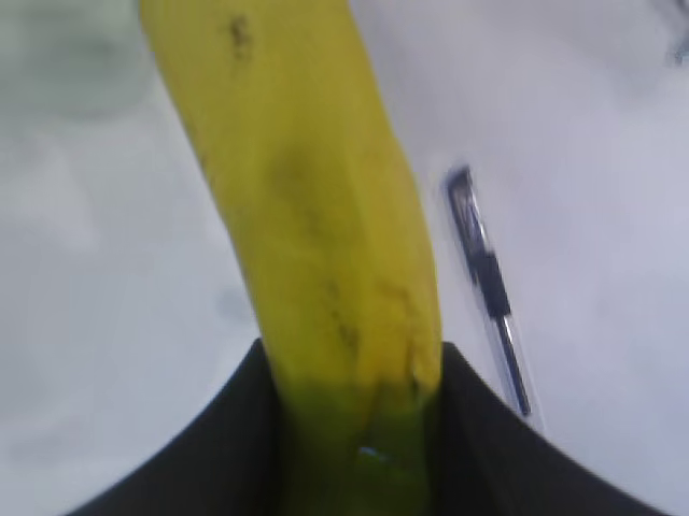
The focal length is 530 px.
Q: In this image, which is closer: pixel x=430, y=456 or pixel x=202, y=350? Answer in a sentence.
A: Pixel x=430, y=456 is nearer.
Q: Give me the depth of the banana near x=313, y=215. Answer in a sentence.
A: It's 8.8 cm away.
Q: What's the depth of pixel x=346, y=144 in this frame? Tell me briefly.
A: Depth: 8.9 cm.
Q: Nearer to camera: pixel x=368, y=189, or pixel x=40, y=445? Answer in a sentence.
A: Pixel x=368, y=189 is in front.
